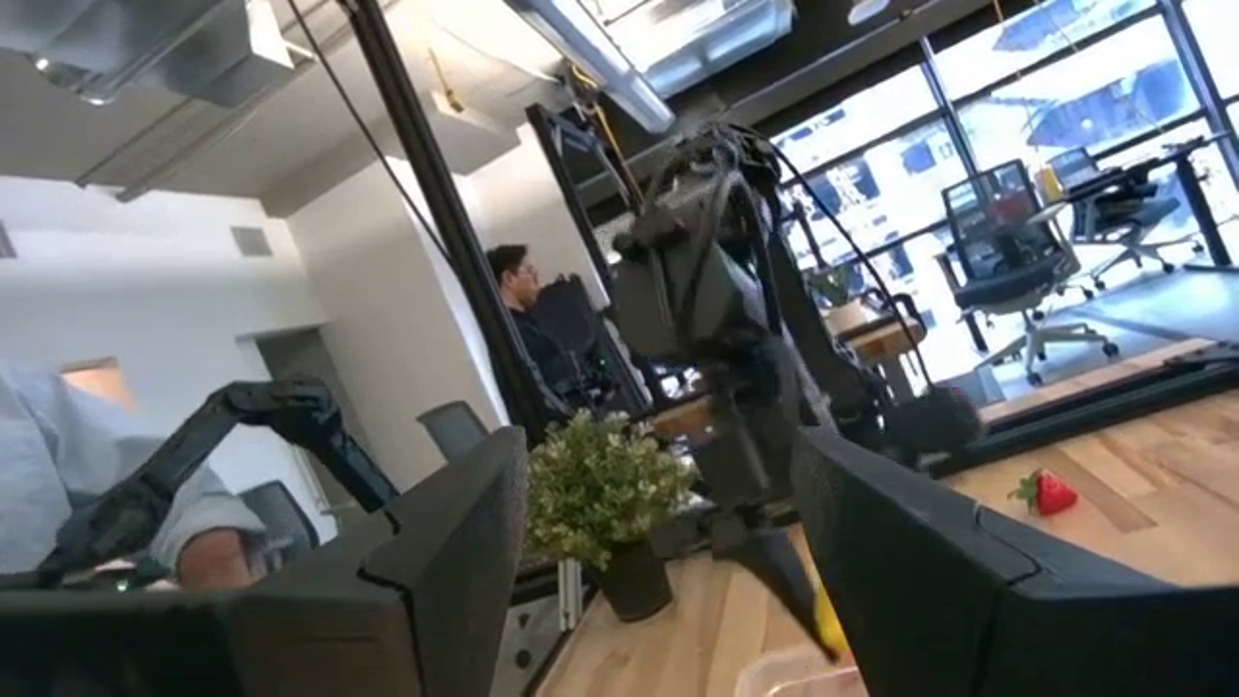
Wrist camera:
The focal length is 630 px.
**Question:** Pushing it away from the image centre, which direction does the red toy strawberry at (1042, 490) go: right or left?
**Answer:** right

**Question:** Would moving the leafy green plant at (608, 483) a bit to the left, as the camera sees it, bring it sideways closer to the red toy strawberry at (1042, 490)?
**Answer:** no

